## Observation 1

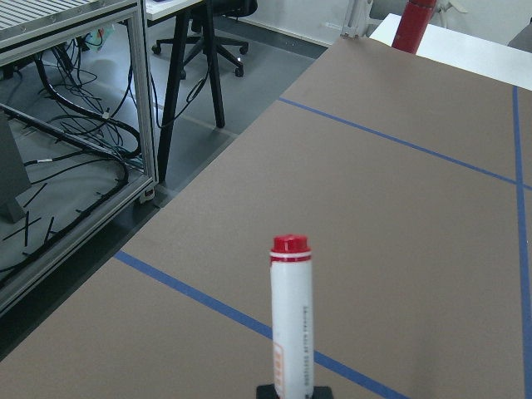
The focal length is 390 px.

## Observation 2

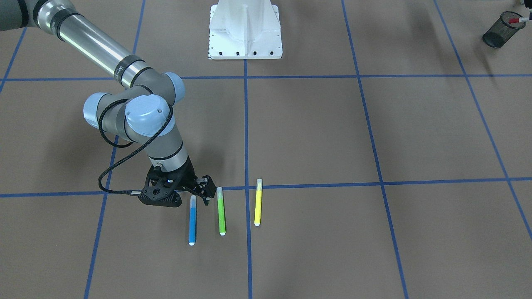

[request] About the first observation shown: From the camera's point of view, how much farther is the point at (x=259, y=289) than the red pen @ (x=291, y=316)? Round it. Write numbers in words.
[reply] Twenty-five centimetres.
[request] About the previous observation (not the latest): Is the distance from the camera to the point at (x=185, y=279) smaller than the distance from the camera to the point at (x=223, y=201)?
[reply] Yep.
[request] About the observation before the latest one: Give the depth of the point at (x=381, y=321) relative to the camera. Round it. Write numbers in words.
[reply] Thirty-eight centimetres.
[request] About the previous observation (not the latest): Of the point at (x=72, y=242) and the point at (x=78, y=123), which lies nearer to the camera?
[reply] The point at (x=72, y=242).
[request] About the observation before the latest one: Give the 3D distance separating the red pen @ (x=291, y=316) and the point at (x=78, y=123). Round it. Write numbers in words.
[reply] One hundred ninety-five centimetres.
